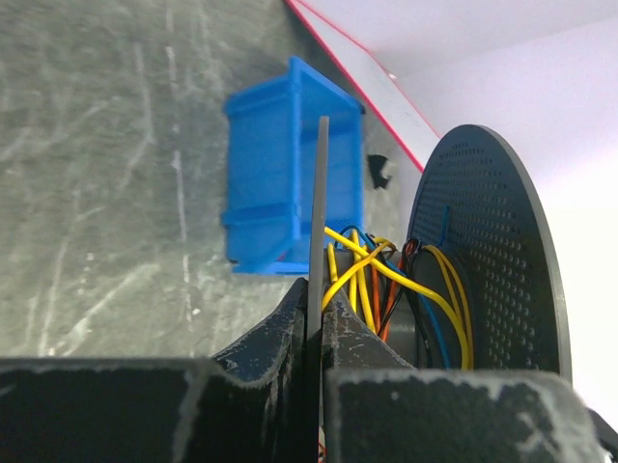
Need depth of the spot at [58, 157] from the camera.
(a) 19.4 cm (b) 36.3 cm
b
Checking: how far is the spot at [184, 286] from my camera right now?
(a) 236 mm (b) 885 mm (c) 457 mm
c
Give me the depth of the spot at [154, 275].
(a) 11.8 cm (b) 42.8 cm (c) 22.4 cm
b
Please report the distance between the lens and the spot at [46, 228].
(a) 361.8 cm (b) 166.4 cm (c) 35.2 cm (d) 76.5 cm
c
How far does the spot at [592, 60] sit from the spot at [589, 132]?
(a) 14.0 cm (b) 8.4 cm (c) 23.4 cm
a
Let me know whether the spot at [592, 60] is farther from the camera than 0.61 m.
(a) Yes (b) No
a
